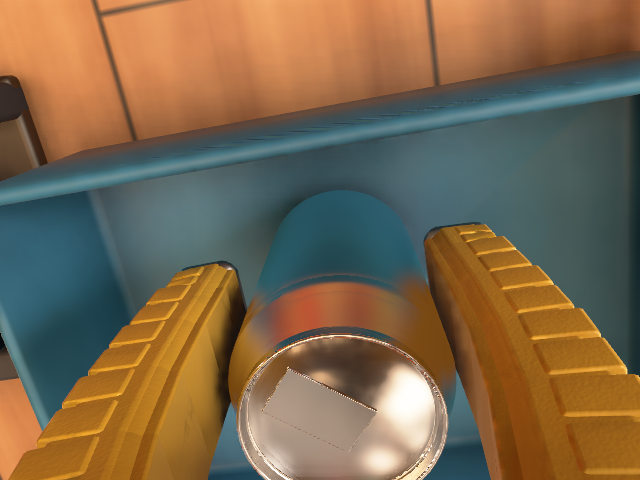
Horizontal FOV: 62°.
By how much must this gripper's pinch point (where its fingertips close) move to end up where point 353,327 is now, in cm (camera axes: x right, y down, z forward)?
(0.3, 0.4, -4.8)

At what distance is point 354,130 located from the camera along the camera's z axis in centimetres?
14.6

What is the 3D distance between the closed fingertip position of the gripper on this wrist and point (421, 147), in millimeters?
85

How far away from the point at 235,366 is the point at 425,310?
5.0 cm

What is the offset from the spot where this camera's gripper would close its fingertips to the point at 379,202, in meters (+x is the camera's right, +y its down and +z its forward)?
(0.019, -0.031, 0.045)

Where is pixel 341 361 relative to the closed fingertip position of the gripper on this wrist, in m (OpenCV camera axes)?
(0.000, 0.012, -0.045)

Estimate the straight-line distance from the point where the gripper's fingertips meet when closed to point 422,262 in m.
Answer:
0.082

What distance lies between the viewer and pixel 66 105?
0.226 m

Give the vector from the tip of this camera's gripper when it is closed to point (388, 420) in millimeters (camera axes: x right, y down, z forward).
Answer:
(12, 27, -41)

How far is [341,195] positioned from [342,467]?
4.16 inches

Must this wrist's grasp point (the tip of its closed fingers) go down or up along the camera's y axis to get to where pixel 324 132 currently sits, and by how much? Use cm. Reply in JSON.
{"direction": "up", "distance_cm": 4.6}

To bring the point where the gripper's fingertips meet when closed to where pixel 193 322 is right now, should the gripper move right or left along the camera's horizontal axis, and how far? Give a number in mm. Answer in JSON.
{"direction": "left", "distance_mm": 36}

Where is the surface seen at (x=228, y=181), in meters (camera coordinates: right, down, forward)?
(-0.039, -0.025, 0.229)

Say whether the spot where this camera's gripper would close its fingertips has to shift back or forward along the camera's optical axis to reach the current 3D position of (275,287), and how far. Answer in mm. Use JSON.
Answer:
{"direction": "back", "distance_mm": 27}

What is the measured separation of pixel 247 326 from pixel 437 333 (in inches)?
1.86

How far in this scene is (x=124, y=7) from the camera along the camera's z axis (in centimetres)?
21.2

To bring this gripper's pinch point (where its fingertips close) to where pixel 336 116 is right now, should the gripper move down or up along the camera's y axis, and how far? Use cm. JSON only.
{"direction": "up", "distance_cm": 5.6}

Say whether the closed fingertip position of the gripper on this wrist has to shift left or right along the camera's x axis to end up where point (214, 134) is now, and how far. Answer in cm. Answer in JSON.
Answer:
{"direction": "left", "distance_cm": 4.3}

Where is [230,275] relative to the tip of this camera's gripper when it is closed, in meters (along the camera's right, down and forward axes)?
(-0.032, -0.005, -0.007)

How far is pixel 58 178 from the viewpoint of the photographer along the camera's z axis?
0.155m
